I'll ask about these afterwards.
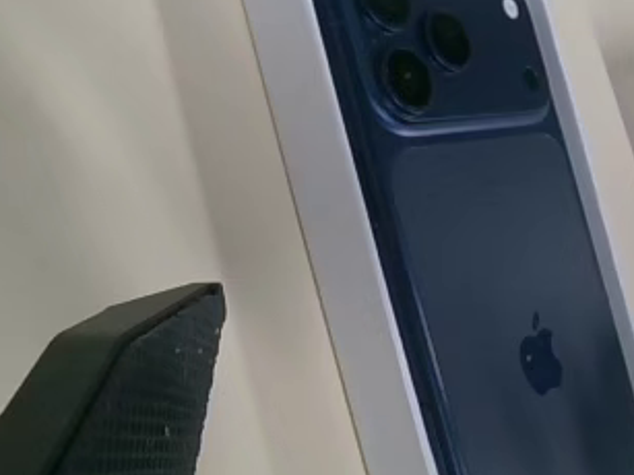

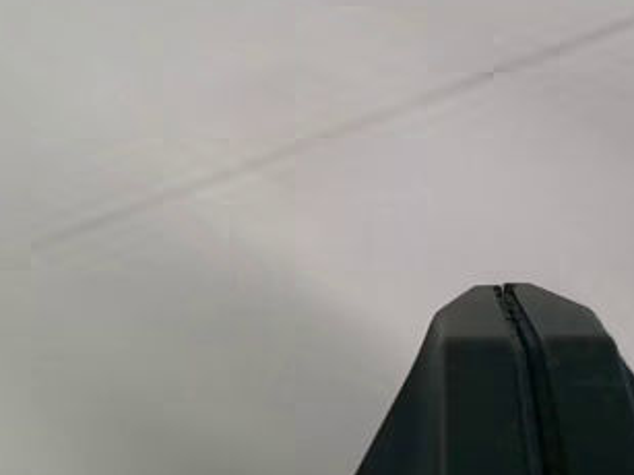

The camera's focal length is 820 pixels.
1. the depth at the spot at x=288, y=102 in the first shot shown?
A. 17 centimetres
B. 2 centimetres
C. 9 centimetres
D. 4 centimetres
A. 17 centimetres
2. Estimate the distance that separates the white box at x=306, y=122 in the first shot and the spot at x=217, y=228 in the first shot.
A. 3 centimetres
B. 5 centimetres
A. 3 centimetres
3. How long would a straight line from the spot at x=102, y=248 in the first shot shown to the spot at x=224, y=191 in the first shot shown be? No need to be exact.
3 centimetres
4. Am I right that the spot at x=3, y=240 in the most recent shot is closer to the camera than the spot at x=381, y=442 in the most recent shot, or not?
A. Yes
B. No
B. No
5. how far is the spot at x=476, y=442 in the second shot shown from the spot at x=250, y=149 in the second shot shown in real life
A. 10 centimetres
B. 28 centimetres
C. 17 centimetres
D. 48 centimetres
C. 17 centimetres
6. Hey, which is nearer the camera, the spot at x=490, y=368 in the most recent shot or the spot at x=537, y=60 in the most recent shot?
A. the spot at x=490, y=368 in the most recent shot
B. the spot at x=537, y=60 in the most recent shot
A. the spot at x=490, y=368 in the most recent shot
